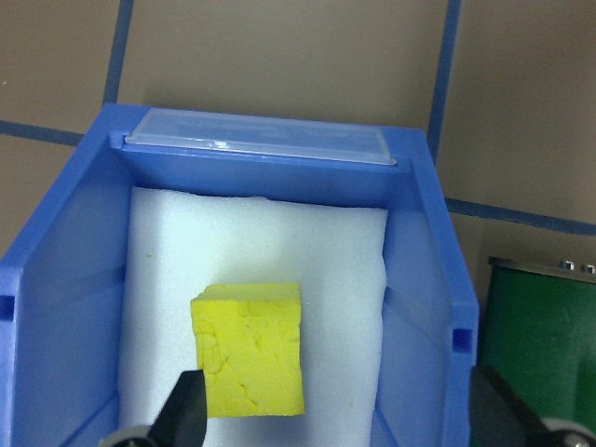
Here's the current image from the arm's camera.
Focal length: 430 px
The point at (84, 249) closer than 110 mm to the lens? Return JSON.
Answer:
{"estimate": false}
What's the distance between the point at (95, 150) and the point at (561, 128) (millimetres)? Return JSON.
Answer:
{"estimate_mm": 319}
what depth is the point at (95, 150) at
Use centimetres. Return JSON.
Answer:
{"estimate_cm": 23.4}
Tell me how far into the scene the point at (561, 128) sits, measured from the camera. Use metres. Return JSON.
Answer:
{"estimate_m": 0.320}
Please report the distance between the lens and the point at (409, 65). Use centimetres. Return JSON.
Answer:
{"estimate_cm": 31.7}
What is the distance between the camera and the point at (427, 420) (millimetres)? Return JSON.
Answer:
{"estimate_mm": 200}
